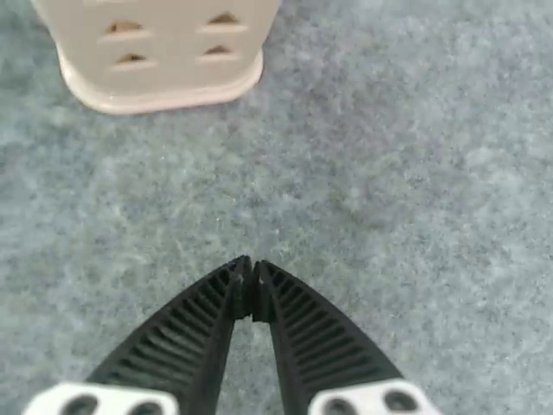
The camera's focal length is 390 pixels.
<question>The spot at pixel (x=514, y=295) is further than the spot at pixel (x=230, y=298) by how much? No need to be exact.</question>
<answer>6cm</answer>
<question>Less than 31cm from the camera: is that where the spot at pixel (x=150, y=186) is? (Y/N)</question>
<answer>Y</answer>
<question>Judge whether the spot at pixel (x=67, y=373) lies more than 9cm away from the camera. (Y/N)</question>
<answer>Y</answer>
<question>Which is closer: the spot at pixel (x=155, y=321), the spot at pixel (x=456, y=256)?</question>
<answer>the spot at pixel (x=155, y=321)</answer>
